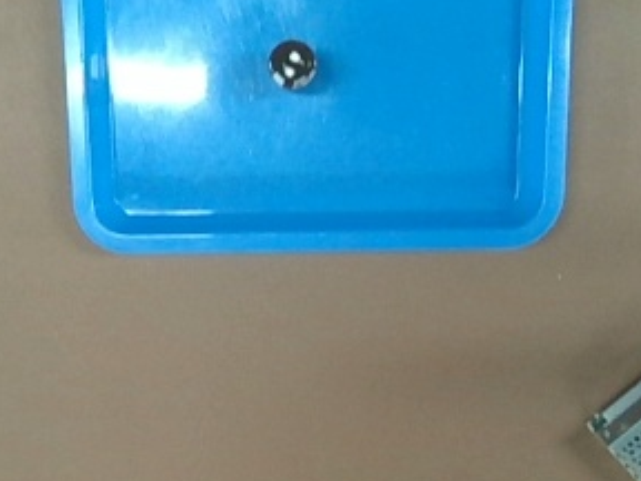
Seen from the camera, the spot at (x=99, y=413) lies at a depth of 0.634 m.
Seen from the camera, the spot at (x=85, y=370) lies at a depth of 0.630 m.
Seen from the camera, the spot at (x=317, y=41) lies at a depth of 0.606 m.
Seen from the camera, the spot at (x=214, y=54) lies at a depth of 0.605 m.
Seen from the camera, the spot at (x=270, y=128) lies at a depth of 0.613 m.
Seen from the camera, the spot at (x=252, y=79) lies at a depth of 0.608 m.
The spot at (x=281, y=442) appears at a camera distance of 0.640 m.
